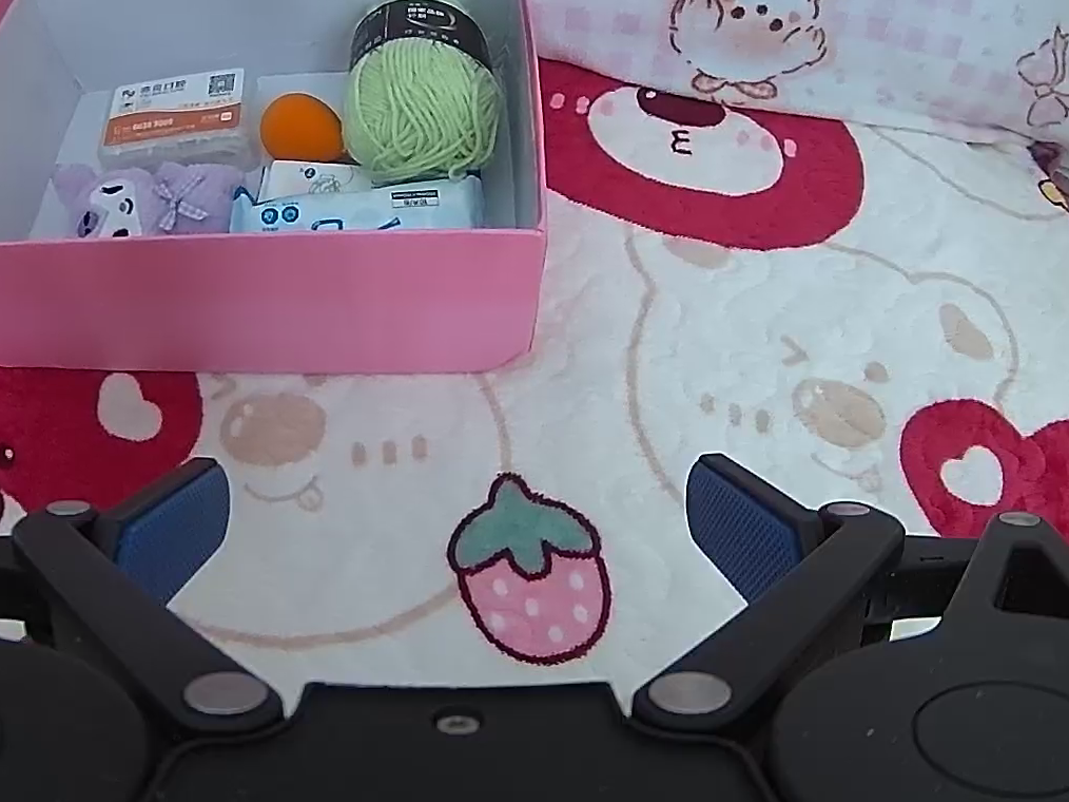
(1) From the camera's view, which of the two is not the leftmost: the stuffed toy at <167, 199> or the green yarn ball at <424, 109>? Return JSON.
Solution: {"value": "the green yarn ball"}
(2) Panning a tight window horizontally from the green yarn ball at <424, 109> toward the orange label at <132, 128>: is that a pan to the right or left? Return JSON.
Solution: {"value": "left"}
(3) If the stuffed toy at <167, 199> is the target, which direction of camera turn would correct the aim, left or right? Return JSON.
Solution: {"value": "left"}
